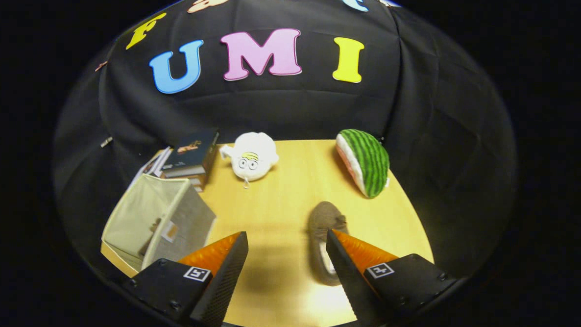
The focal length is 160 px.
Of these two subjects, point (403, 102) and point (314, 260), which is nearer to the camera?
point (314, 260)

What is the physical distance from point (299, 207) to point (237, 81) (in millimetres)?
661

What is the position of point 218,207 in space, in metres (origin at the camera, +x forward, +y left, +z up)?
(0.426, 0.213, -0.146)

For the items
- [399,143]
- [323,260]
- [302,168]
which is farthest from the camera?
[399,143]

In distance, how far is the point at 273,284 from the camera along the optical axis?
0.241 metres

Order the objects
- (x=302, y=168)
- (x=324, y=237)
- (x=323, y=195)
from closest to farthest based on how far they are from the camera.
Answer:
(x=324, y=237) → (x=323, y=195) → (x=302, y=168)

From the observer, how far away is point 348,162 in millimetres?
482

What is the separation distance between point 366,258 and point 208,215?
0.397 metres

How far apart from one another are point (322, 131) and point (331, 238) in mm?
798

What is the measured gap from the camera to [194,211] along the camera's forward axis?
1.002ft

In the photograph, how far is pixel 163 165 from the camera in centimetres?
42.5

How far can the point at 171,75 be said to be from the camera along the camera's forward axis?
0.505 meters

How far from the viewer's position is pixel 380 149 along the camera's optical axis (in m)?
0.433

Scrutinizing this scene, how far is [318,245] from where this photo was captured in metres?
0.271

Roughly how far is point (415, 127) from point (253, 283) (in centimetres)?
104.6

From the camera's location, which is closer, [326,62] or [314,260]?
[314,260]

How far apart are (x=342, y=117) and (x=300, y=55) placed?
43.7cm

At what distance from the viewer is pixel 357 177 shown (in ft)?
1.457

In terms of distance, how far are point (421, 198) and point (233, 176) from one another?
98.5 centimetres

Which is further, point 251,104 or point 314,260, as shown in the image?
point 251,104

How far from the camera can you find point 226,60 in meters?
0.530

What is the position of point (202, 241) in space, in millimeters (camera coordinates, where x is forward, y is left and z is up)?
(317, 224, -226)

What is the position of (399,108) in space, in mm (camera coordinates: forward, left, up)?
(756, -656, 393)
